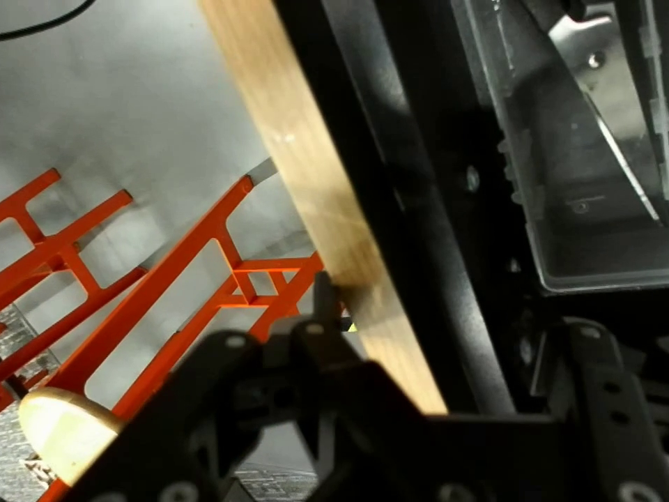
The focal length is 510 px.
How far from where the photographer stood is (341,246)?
0.14 meters

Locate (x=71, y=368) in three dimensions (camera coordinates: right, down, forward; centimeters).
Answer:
(-40.3, 18.0, 78.1)

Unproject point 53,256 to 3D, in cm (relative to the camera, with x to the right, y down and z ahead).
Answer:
(-70.4, 1.3, 127.5)

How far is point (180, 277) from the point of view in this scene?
5.015 ft

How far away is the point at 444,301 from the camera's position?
15.3 centimetres

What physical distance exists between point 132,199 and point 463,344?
4.632 feet

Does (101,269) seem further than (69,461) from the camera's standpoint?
Yes

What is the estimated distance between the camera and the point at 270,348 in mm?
124

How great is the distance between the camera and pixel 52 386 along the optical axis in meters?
0.75

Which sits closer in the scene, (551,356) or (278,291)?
(551,356)

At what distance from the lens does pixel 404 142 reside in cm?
14.0

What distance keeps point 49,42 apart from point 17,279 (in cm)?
57.5

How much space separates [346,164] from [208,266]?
1.37 meters

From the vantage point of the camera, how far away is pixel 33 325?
2113mm

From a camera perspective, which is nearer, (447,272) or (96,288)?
(447,272)

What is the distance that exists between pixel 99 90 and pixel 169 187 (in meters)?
0.28

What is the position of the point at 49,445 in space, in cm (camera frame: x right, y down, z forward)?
(-44.2, 30.1, 79.0)

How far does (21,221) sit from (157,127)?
1.633 feet

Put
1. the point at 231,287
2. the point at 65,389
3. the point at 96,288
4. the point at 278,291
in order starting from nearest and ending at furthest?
the point at 65,389 < the point at 278,291 < the point at 231,287 < the point at 96,288

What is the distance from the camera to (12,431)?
111.52 inches

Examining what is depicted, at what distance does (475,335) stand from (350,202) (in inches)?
2.23

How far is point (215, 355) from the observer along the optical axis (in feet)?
0.37

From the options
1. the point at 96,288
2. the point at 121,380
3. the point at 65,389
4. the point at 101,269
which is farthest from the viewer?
the point at 121,380
